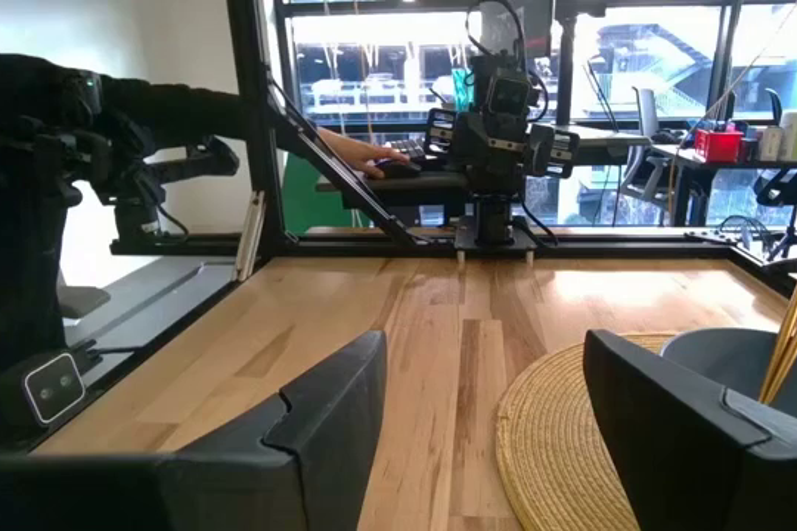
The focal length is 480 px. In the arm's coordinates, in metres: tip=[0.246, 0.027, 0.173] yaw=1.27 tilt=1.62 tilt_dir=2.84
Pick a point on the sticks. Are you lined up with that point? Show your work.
Sticks: pixel (796, 332)
Going straight down, the gripper lands: below the image
Offset right in the image ≈ 0.241 m
Offset up in the image ≈ 0.213 m
Image right, in the arm's axes = (cos(yaw), sin(yaw)) = (cos(1.27), sin(1.27)) = (0.296, 0.955)
Image up, in the arm's axes = (-sin(yaw), cos(yaw)) = (-0.955, 0.296)
Move = offset right * image right + offset up * image up = 0.241 * (0.296, 0.955) + 0.213 * (-0.955, 0.296) = (-0.132, 0.293) m
Goal = tip + move = (0.246, 0.027) + (-0.132, 0.293) = (0.114, 0.320) m
Length of the move = sqrt((-0.132)^2 + 0.293^2) = 0.321 m
Lined up (within 0.02 m)? 0.321 >= 0.02, so no
